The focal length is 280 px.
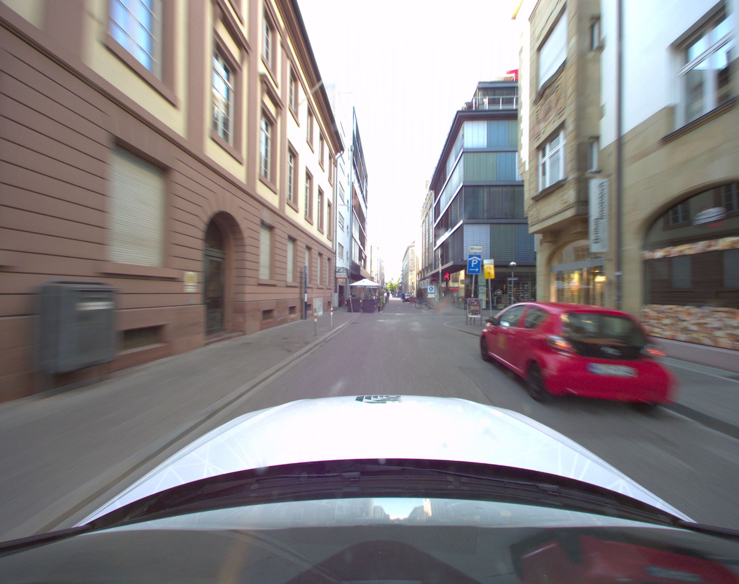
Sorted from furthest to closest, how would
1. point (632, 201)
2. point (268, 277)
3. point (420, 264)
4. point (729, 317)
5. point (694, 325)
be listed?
point (420, 264)
point (268, 277)
point (632, 201)
point (694, 325)
point (729, 317)

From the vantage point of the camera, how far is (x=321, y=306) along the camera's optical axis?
17480 mm

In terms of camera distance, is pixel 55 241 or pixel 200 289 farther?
pixel 200 289

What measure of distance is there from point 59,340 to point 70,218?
178 cm

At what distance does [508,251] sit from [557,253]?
12714 millimetres

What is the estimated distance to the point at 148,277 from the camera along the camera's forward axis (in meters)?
5.44

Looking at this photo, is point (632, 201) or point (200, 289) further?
point (632, 201)

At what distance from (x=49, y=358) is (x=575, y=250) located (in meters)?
16.4

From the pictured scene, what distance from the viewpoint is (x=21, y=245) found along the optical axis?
3.57m

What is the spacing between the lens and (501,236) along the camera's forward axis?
936 inches

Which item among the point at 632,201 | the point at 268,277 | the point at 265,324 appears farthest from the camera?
the point at 268,277

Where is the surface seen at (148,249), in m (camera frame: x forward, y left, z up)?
(5.70, 4.66, 0.82)

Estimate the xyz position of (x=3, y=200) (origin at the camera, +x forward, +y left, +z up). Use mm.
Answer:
(3386, 4548, 1092)

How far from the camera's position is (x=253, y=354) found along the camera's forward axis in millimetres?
6604

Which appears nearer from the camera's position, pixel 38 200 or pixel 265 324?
pixel 38 200

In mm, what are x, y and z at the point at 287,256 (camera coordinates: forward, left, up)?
(12710, 4021, 1541)

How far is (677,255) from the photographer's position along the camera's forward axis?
6516mm

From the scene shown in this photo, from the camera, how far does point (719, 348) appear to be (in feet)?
18.6

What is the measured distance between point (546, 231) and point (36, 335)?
1370cm

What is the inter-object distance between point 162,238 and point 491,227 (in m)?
23.4

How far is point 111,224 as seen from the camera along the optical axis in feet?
15.5

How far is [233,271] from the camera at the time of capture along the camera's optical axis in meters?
9.11

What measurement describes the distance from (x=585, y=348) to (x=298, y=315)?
40.9 feet
